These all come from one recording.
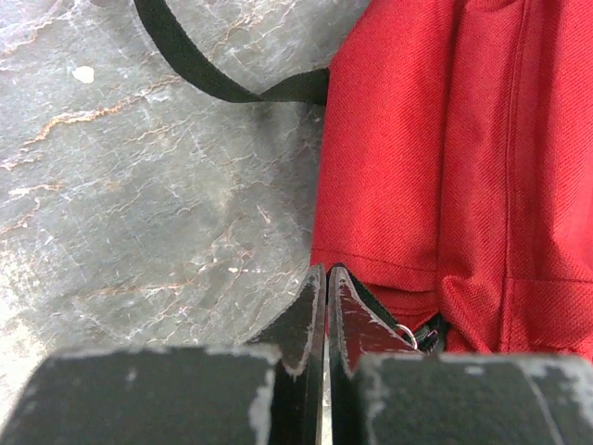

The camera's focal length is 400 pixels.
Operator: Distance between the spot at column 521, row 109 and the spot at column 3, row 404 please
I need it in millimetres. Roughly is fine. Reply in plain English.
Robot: It comes to 253 millimetres.
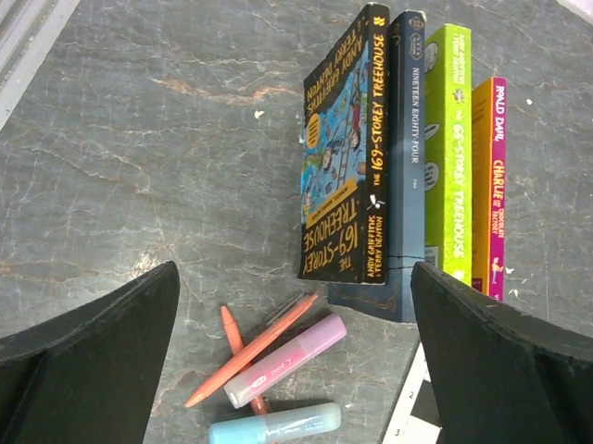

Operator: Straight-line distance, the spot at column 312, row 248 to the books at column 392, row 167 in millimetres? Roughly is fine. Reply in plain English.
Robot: About 115 millimetres.
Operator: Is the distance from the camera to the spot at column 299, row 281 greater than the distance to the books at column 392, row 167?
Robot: Yes.
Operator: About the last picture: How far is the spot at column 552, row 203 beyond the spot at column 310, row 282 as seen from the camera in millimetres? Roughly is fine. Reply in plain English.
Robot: About 82 millimetres.
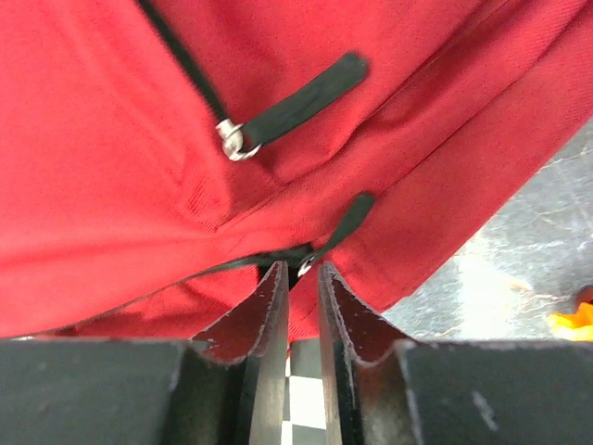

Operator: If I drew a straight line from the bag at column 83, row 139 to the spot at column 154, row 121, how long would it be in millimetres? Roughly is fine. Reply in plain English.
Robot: roughly 42 millimetres
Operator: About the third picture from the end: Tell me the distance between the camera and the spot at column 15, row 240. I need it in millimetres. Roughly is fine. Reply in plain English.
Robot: I'd estimate 175 millimetres.
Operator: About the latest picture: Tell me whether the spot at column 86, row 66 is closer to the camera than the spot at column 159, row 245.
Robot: Yes.
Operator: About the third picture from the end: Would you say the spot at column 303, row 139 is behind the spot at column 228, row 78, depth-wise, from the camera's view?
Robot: Yes.
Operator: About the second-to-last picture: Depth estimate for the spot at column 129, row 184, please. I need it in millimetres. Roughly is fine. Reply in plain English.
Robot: The camera is 349 millimetres from the spot at column 129, row 184.
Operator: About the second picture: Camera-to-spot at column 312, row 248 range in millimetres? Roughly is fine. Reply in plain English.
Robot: The camera is 352 millimetres from the spot at column 312, row 248.
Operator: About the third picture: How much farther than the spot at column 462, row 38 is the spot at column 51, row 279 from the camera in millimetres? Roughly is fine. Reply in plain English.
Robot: 59 millimetres more distance.
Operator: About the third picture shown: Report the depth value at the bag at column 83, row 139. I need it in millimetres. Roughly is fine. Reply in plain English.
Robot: It's roughly 191 millimetres from the lens.
